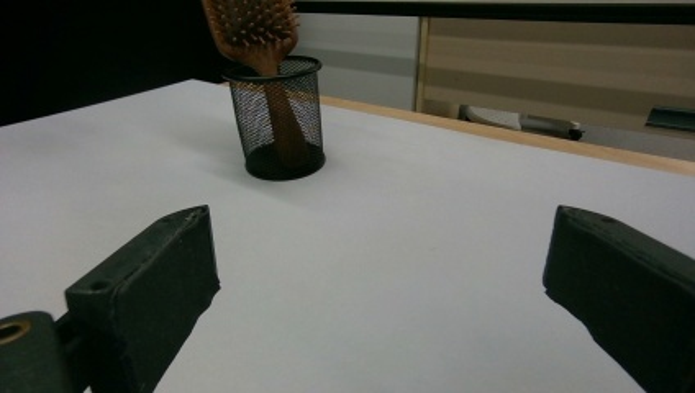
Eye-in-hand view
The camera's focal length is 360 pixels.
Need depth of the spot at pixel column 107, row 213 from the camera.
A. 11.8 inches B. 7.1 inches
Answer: A
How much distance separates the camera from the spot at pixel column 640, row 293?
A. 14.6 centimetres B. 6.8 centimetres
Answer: B
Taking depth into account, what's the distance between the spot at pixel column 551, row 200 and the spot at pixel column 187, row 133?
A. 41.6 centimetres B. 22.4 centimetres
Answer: A
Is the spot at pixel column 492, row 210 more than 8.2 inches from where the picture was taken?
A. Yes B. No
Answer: A
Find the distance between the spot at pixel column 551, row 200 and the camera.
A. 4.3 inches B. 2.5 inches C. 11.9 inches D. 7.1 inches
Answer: C
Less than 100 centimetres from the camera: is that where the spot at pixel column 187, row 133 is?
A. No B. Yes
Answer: B
